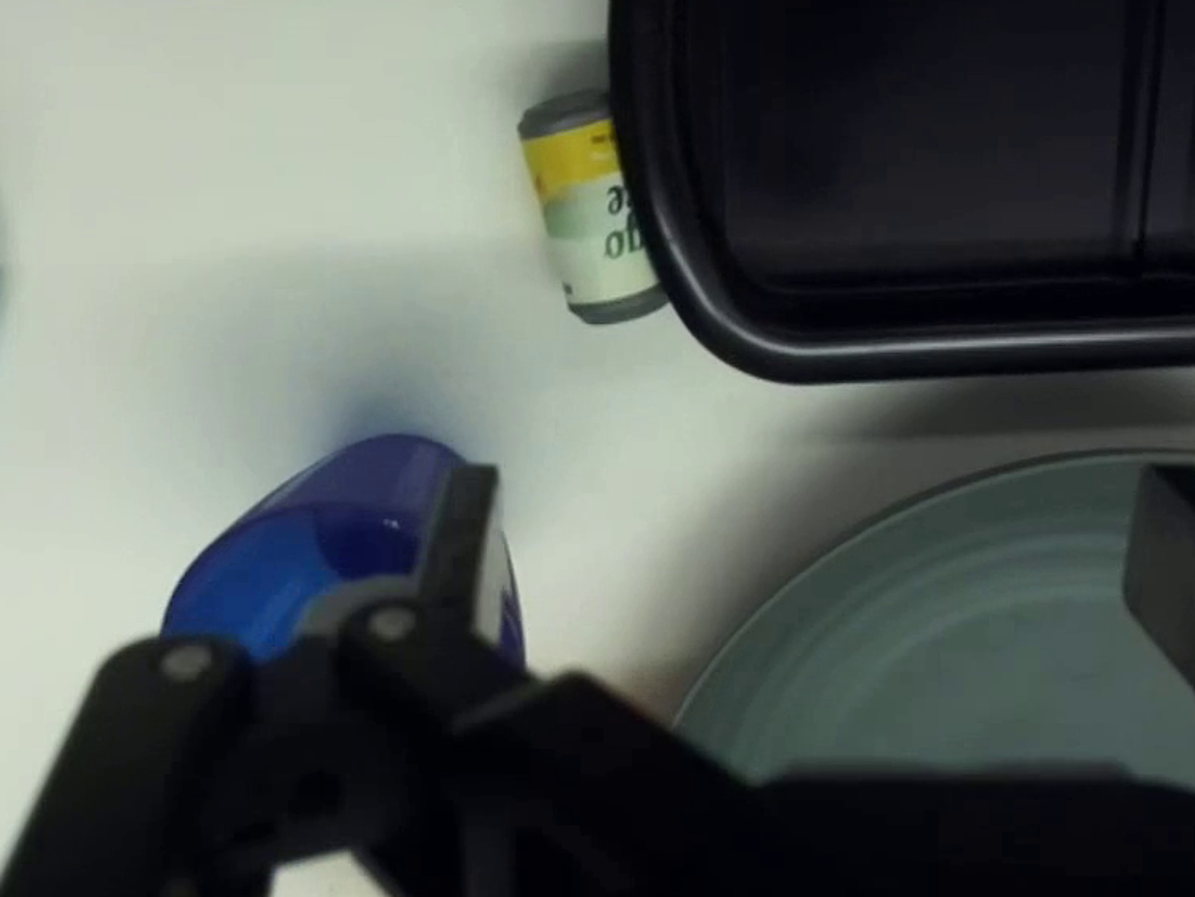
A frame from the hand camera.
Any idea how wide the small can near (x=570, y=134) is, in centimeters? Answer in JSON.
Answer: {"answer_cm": 2.1}
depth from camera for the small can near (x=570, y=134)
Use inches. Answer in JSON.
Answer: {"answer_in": 10.6}
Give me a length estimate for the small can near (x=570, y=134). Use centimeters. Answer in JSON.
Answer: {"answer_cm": 5.4}
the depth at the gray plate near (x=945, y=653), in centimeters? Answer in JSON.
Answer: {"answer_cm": 33.3}
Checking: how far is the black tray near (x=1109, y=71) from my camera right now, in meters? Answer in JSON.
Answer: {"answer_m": 0.286}
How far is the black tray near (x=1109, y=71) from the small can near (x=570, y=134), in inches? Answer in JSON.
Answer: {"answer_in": 5.3}
